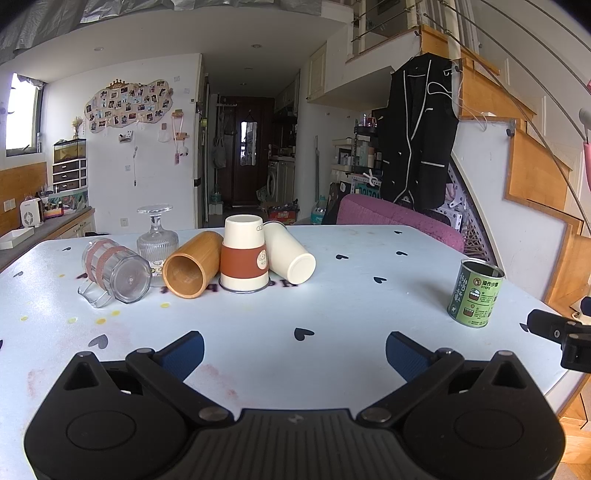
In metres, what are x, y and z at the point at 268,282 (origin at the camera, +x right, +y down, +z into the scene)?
(-0.043, 0.020, 0.441)

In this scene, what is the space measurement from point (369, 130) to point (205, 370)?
5.703 feet

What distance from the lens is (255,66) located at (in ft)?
7.79

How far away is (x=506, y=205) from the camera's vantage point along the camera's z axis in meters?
0.63

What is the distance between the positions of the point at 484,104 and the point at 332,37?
1.49 m

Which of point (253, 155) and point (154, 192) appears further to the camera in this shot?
point (253, 155)

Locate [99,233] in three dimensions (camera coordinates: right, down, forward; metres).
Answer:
(-1.984, -0.374, 2.274)

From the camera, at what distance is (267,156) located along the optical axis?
4.28 meters

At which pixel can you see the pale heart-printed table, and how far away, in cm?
[369,314], 37.0 cm

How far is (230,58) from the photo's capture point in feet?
6.83

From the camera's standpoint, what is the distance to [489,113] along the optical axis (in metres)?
0.62

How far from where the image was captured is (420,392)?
0.07 meters

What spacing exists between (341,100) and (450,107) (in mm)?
1503

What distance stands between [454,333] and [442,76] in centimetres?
96.0

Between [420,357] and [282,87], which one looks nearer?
[420,357]

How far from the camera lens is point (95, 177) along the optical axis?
2.05 meters

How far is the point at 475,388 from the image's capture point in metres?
0.06

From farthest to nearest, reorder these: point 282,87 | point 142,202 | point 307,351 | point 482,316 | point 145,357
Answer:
point 282,87 > point 142,202 > point 482,316 > point 307,351 > point 145,357
